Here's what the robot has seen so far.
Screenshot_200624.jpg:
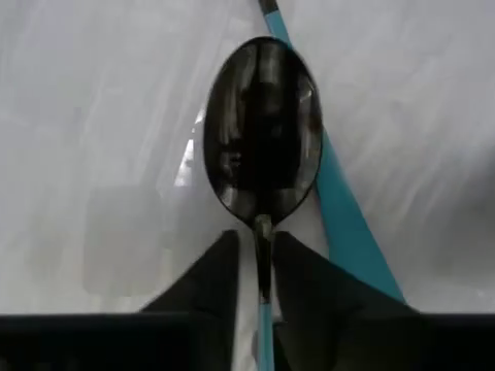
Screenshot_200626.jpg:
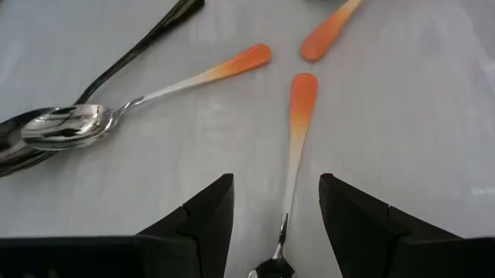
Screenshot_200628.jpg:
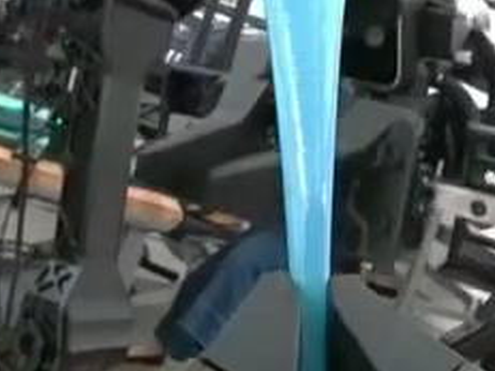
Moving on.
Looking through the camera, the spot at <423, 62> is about 28.5 centimetres away.
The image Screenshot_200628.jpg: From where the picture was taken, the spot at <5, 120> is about 208.4 centimetres away.
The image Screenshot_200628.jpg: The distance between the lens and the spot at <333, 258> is 26.0 centimetres.
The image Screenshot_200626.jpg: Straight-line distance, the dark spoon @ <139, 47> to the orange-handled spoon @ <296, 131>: 13.5 centimetres.
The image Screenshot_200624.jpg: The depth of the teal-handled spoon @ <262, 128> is 8.3 centimetres.
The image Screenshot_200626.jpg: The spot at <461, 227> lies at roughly 13.3 centimetres from the camera.
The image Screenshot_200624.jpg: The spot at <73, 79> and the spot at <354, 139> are 7.6 centimetres apart.
